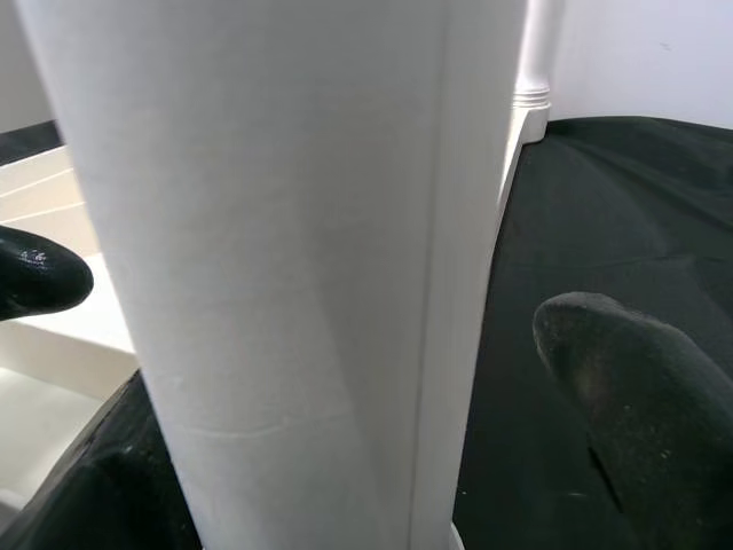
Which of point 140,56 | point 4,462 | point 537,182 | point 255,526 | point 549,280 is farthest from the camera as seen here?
point 537,182

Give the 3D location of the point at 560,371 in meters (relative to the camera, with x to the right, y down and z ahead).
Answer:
(0.036, 0.019, 0.084)

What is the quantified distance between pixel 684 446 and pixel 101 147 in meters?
0.08

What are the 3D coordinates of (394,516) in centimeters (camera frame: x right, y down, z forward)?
(0.4, 3.5, 6.5)

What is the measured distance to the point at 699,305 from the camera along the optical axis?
270mm

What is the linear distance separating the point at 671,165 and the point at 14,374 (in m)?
0.56

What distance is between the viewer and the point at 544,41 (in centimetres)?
47.2

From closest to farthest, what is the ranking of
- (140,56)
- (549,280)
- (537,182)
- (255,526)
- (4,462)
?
1. (140,56)
2. (255,526)
3. (4,462)
4. (549,280)
5. (537,182)

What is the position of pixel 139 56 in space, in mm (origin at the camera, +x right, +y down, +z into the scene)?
(-20, -18, 40)

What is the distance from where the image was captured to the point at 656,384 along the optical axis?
67 mm

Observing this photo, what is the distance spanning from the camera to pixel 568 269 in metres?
0.30

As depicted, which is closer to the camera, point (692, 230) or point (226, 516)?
point (226, 516)

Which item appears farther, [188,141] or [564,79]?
[564,79]

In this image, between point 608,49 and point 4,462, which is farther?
point 608,49

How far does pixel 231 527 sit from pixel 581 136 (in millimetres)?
539

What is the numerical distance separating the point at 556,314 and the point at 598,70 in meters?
0.48

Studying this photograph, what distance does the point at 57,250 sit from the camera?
0.12 metres

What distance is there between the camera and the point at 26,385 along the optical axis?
8.56 inches

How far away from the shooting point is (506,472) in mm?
162

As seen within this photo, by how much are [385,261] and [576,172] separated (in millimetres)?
463

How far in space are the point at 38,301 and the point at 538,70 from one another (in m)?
0.50

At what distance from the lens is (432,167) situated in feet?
0.16

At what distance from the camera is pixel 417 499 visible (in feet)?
0.22
